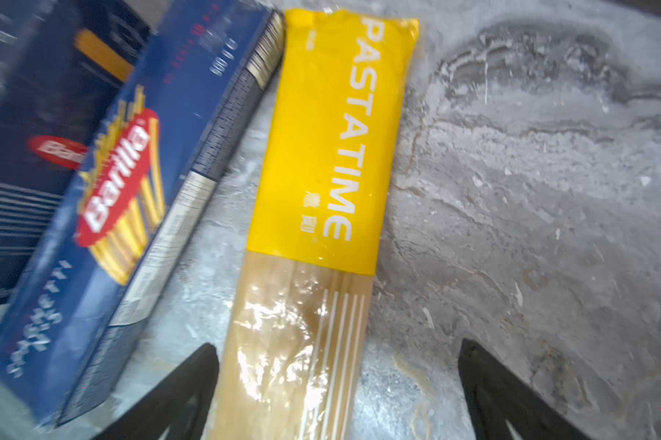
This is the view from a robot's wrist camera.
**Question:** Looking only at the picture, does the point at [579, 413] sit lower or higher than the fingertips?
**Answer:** lower

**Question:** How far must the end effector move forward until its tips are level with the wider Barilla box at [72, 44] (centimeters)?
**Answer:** 10.0

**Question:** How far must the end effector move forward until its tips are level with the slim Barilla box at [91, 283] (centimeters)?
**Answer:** 4.6

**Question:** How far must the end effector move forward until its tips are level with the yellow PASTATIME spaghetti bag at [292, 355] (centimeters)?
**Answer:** 3.0

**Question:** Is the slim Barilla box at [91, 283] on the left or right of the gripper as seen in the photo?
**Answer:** left

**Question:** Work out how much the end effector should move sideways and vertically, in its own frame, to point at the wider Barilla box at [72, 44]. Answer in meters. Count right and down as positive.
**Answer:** (-0.151, -0.107)

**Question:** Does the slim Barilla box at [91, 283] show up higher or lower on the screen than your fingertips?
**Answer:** higher

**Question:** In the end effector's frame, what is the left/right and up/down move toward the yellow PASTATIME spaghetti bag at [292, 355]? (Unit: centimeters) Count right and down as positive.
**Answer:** (-2.7, 4.0)

